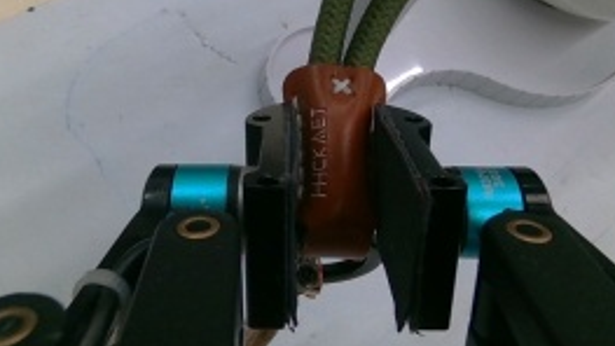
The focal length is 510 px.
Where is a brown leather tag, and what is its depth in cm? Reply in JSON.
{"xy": [335, 94], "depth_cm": 10.3}
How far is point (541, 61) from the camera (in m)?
0.266
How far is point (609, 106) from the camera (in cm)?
28.3
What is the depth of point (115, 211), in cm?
20.5
